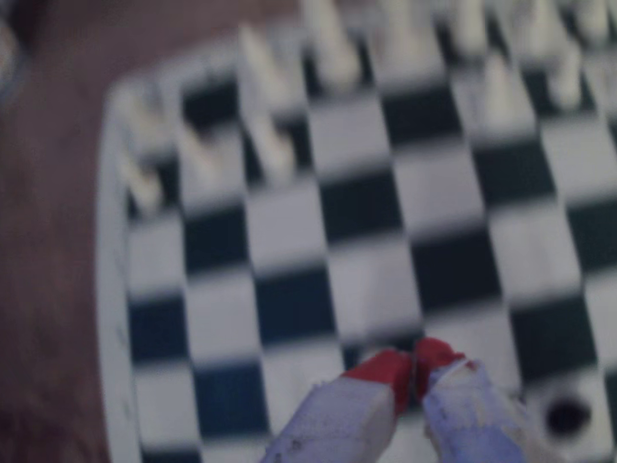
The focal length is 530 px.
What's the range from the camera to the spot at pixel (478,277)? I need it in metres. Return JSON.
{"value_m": 0.209}
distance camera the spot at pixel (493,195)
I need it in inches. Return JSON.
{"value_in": 8.5}
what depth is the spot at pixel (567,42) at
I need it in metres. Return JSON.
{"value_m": 0.228}
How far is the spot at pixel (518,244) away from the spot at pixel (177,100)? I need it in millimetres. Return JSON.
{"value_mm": 189}
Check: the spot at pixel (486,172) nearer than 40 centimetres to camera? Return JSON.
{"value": true}
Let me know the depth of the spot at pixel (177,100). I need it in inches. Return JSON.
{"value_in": 10.7}
